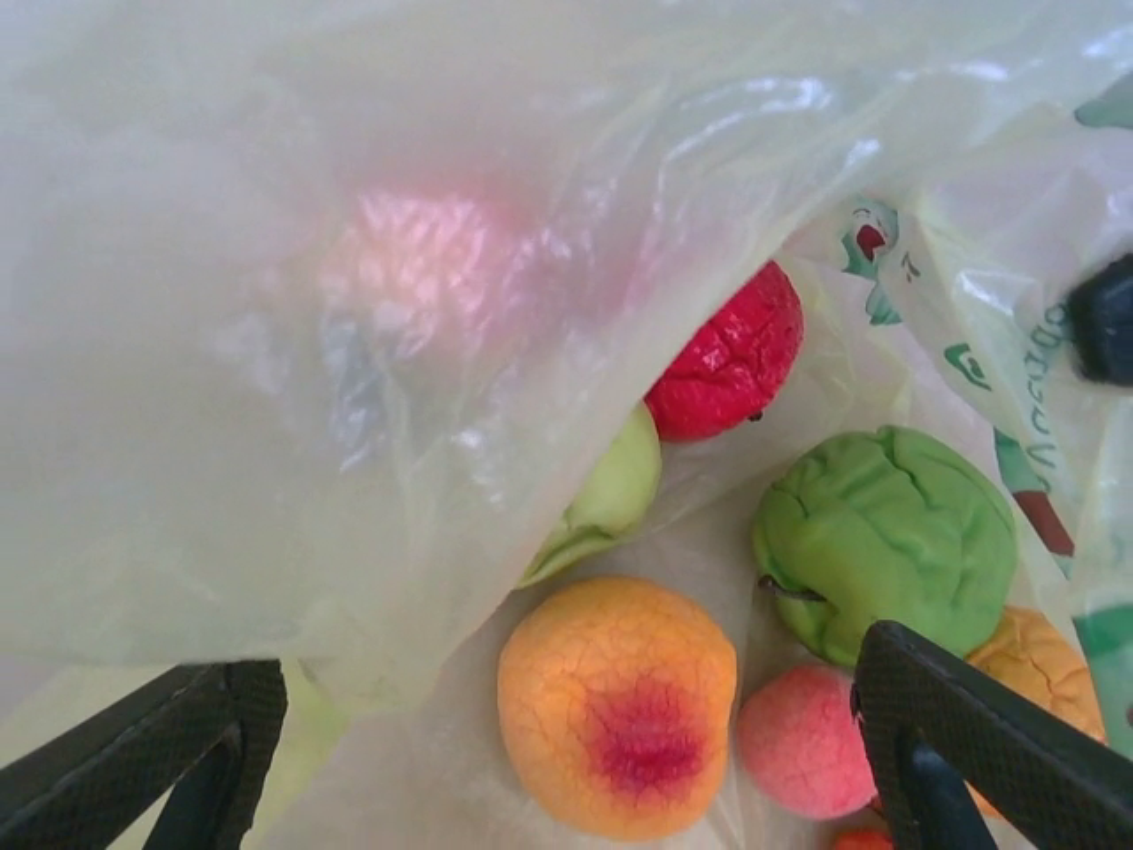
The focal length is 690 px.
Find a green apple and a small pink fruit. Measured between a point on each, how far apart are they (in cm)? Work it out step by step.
Green apple: pixel (886, 533), depth ≈ 18.2 cm
Small pink fruit: pixel (806, 741), depth ≈ 19.6 cm
Gap in the image plane ≈ 6.4 cm
Depth gap = 19.6 - 18.2 = 1.4 cm
Distance = √(gap in the image plane² + depth gap²) = √(6.4² + 1.4²) = 6.6 cm
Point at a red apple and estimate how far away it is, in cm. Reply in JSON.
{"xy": [726, 355], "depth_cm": 18.6}
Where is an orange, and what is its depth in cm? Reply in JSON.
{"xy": [1036, 664], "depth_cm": 19.9}
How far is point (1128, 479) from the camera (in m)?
0.10
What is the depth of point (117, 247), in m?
0.22
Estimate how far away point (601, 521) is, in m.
0.17
